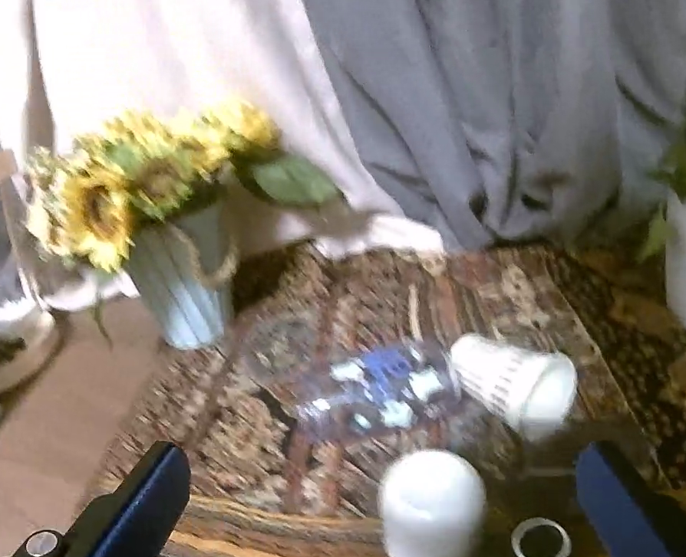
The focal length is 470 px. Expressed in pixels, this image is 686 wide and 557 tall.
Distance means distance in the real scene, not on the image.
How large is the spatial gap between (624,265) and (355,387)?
414 mm

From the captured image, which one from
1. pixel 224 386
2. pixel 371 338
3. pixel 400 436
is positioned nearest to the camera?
pixel 400 436

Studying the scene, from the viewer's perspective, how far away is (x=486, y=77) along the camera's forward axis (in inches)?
18.66

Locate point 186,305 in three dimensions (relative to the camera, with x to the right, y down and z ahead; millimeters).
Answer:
(-178, 29, 518)

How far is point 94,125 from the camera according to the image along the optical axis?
0.550 metres

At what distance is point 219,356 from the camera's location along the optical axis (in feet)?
1.710

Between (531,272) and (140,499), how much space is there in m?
0.584

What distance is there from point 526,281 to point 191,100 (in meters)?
0.491

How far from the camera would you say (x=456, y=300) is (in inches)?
21.97

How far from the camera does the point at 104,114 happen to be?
1.782 ft

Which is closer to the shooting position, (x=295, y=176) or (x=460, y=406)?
(x=460, y=406)

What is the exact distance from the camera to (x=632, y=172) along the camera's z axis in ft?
1.708

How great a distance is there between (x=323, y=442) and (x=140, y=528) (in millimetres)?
317

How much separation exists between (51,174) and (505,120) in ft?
1.633

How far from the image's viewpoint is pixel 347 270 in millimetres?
667

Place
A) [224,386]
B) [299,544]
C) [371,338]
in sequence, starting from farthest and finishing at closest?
[371,338] > [224,386] > [299,544]

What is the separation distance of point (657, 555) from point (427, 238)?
1.893 feet

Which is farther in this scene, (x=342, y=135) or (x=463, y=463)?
(x=342, y=135)

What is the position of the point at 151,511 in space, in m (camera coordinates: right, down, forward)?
(-0.042, 0.048, 0.085)

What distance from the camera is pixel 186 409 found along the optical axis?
1.462 ft

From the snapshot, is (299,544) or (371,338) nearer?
(299,544)

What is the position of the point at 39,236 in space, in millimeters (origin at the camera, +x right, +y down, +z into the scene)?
(-301, -46, 397)

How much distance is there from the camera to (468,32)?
0.445 metres
